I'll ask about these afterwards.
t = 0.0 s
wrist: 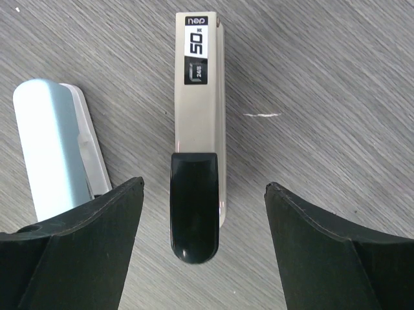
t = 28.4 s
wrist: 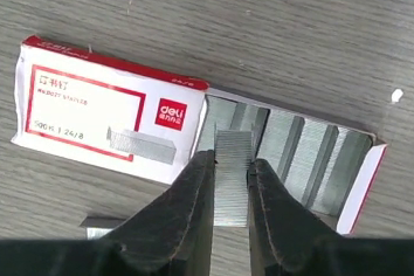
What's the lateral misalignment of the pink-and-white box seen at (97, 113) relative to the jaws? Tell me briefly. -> Something like 4.8 centimetres left.
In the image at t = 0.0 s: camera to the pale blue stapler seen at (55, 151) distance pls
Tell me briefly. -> The depth is 15.0 centimetres.
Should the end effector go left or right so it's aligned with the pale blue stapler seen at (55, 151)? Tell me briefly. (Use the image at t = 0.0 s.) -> From what I can see, left.
